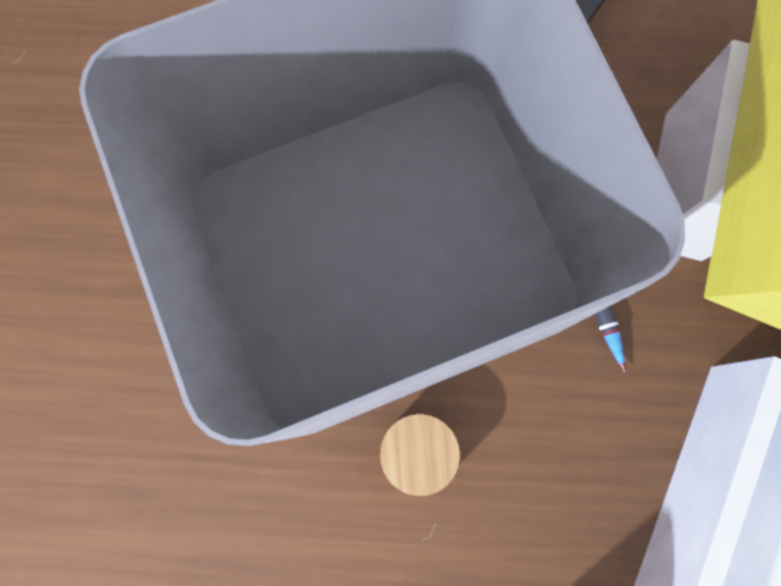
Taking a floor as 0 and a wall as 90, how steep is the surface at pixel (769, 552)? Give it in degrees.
Approx. 0 deg
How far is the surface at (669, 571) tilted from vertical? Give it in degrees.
Approx. 0 deg
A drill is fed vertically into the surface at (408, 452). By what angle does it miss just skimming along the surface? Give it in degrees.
Approx. 90 deg
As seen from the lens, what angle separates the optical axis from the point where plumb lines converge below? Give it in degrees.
Approx. 11 deg
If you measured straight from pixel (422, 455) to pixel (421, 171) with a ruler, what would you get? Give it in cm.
Approx. 13.7 centimetres
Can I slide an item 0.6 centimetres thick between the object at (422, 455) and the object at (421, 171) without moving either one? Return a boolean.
True
